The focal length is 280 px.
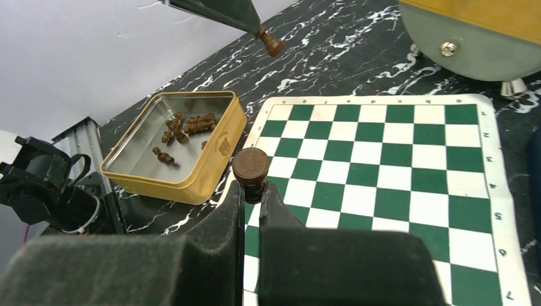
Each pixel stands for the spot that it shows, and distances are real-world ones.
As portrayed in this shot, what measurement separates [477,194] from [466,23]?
0.205m

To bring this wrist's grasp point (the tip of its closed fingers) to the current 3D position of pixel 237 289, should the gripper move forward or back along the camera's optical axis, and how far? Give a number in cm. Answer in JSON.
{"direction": "back", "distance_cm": 7.8}

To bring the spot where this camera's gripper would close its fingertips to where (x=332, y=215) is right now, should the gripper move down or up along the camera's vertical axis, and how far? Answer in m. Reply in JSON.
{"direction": "down", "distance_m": 0.053}

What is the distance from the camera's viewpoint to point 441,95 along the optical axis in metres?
0.390

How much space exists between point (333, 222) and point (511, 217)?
0.173m

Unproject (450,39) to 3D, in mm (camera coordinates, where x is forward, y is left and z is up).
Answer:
(361, -237, 153)

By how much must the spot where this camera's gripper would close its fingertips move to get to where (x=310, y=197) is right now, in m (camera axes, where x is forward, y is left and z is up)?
(0.201, -0.058, -0.035)

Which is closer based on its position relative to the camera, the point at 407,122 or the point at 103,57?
the point at 407,122

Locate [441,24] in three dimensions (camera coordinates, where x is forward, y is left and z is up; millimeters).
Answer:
(360, -224, 173)

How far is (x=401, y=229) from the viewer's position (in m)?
0.295

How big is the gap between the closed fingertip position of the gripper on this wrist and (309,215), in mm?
202

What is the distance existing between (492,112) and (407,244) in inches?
16.50

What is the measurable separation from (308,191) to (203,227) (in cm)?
28.2

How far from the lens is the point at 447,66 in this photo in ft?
1.275

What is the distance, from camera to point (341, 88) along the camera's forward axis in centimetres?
46.1

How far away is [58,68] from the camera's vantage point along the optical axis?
565 mm

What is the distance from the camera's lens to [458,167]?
31.9 cm

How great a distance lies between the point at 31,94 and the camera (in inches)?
22.25

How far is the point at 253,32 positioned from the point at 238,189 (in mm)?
171

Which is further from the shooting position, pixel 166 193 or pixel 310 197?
pixel 166 193

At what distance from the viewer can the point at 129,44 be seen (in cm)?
61.0

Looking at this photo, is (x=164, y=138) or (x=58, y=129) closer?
(x=164, y=138)

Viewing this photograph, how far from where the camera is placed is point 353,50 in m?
0.520

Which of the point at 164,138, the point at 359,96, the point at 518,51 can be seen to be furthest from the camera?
the point at 164,138

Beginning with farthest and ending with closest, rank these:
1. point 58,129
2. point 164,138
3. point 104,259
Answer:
1. point 58,129
2. point 164,138
3. point 104,259

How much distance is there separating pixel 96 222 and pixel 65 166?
10.0 cm

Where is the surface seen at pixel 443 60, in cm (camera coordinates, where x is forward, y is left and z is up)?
(38.9, -24.5, 13.5)
